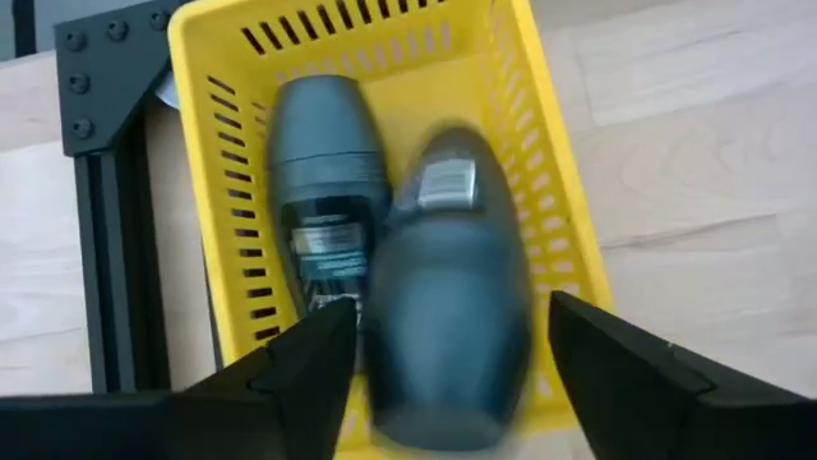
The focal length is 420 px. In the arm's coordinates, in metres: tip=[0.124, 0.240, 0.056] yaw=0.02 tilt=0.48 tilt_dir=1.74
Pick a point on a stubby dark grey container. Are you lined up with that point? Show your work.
Stubby dark grey container: at (329, 192)
Where the gripper would land: (448, 299)
Gap right in the picture ≈ -0.040 m
Gap up in the picture ≈ 0.038 m
Picture right, in the arm's axes = (cos(yaw), sin(yaw)) = (cos(0.02), sin(0.02)) = (1.000, 0.020)
Picture up, in the arm's axes = (-sin(yaw), cos(yaw)) = (-0.020, 1.000)
Move = gap right × picture right + gap up × picture up = -0.040 × (1.000, 0.020) + 0.038 × (-0.020, 1.000) = (-0.041, 0.037) m
New position = tip + move = (0.124, 0.240) + (-0.041, 0.037) = (0.083, 0.277) m
Length of the move = √((-0.041)² + 0.037²) = 0.055 m
Lined up (within 0.02 m)? 0.055 ≥ 0.02, so no
